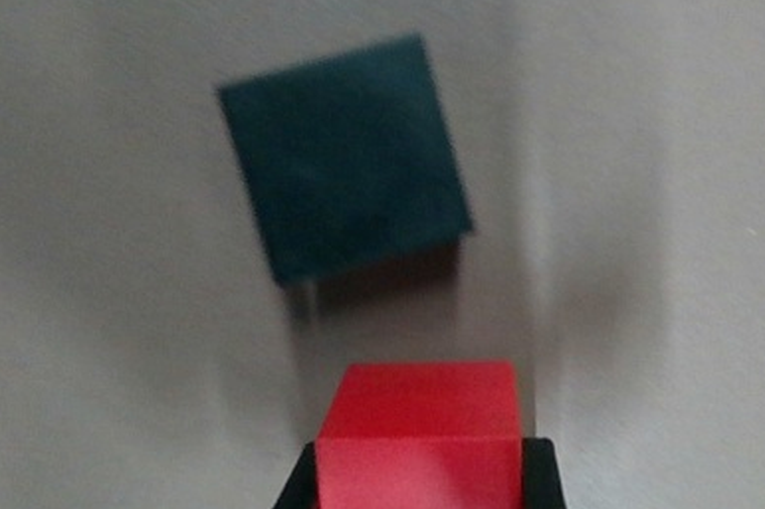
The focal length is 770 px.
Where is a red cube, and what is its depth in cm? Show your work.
Location: (423, 486)
Edge pixels: (319, 492), (523, 488)
Size in the image = sqrt((523 - 319)^2 + (492 - 488)^2) = 204 px
Physical size ≈ 3.5 cm
Distance from the camera = focal length * physical size / size in the image = 770 * 3.5 / 204 = 13.2 cm
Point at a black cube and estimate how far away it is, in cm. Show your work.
Location: (345, 155)
Edge pixels: (317, 59), (376, 267)
Size in the image = sqrt((376 - 317)^2 + (267 - 59)^2) = 216 px
Physical size ≈ 3.2 cm
Distance from the camera = focal length * physical size / size in the image = 770 * 3.2 / 216 = 11.4 cm
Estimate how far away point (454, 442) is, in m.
0.13
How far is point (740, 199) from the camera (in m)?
0.17
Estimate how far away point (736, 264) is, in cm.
16.7
